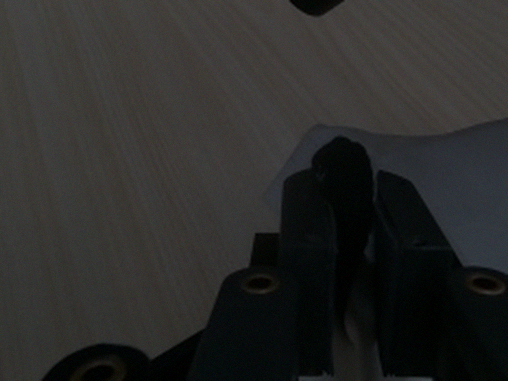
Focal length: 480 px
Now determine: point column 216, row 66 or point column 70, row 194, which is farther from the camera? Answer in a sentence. As for point column 216, row 66 and point column 70, row 194, the farther away is point column 216, row 66.
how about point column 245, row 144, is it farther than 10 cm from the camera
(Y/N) Y.
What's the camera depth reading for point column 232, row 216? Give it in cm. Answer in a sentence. From the viewpoint of this photo, point column 232, row 216 is 19.0 cm away.
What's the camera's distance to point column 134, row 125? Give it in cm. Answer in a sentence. Point column 134, row 125 has a depth from the camera of 21.9 cm.
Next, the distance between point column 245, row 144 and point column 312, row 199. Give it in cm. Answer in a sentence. Taking depth into account, point column 245, row 144 and point column 312, row 199 are 12.3 cm apart.
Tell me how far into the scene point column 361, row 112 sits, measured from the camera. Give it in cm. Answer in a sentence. The range from the camera to point column 361, row 112 is 21.9 cm.
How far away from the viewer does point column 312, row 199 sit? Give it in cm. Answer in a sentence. Looking through the camera, point column 312, row 199 is about 9.0 cm away.
